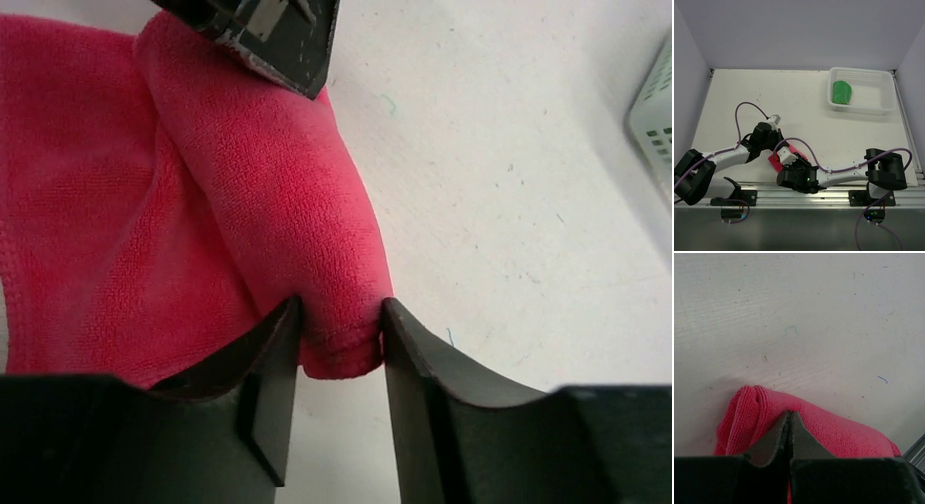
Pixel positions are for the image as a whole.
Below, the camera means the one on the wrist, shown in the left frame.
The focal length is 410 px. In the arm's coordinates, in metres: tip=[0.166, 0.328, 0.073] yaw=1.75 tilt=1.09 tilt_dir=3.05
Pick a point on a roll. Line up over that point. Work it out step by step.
Roll: at (284, 178)
Going straight down, the gripper lands at: (340, 308)
Offset right in the picture ~ -0.024 m
Offset up in the picture ~ 0.044 m
Picture right, in the arm's axes = (cos(yaw), sin(yaw)) = (cos(1.75), sin(1.75)) = (-0.178, 0.984)
Picture up, in the arm's axes = (-sin(yaw), cos(yaw)) = (-0.984, -0.178)
Move = offset right * picture right + offset up * picture up = -0.024 * (-0.178, 0.984) + 0.044 * (-0.984, -0.178) = (-0.039, -0.031) m
Goal = tip + move = (0.166, 0.328) + (-0.039, -0.031) = (0.127, 0.297) m
Length of the move = sqrt((-0.039)**2 + (-0.031)**2) = 0.050 m
Lined up before the move (within 0.02 m)? 0.050 >= 0.02, so no
